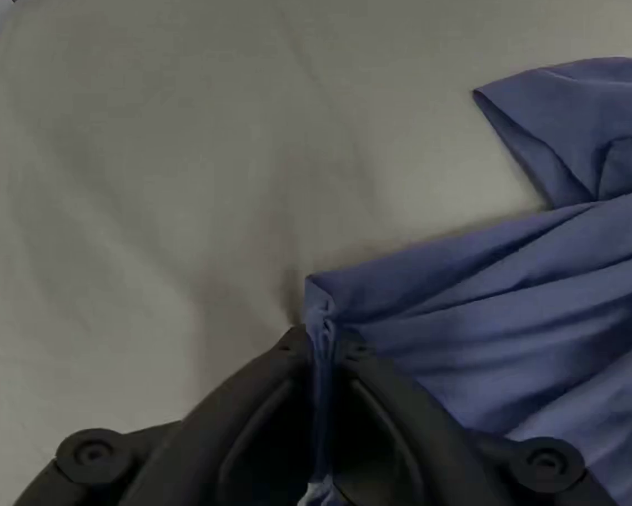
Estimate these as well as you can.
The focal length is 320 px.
Under 0.06 m from the camera, the shirt at column 570, row 292?
No

Of the point at column 424, row 325 and the point at column 482, row 10, is the latter farther from the camera?
Yes

In the actual world, the point at column 305, row 299 is how far from the point at column 261, row 240? (Unit: m)
As the crow flies, the point at column 305, row 299 to the point at column 261, row 240 is 0.031 m.

Can you tell how far the point at column 200, row 276 is from the camera? (Unit: m)
The range from the camera to the point at column 200, row 276 is 0.124 m.

The point at column 305, row 299 closer than the point at column 575, row 48?
Yes

What's the depth to the point at column 261, row 240? (Unit: m)
In camera coordinates, the point at column 261, row 240 has a depth of 0.127 m.

